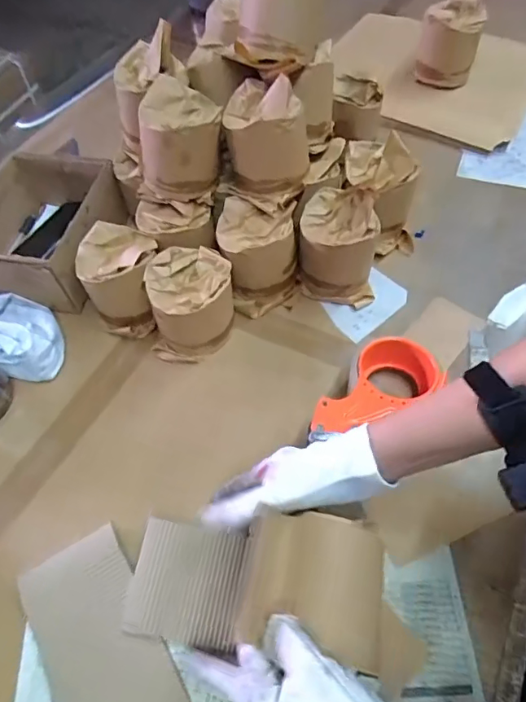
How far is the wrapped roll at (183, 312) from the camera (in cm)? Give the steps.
Endpoints: (188, 248), (188, 363)
Actual size ≈ 13.5 cm
Size in pixels = 363 - 248 = 115 px
Focal length ≈ 500 px
Distance = focal length * actual size / size in pixels = 500 * 13.5 / 115 = 58.7 cm
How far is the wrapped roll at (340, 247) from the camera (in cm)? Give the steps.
Endpoints: (351, 186), (351, 306)
Actual size ≈ 14.7 cm
Size in pixels = 306 - 186 = 120 px
Distance = focal length * actual size / size in pixels = 500 * 14.7 / 120 = 61.2 cm
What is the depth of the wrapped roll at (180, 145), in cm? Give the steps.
Endpoints: (175, 77), (166, 200)
Actual size ≈ 14.9 cm
Size in pixels = sqrt((175 - 166)^2 + (200 - 77)^2) = 123 px
Distance = focal length * actual size / size in pixels = 500 * 14.9 / 123 = 60.6 cm
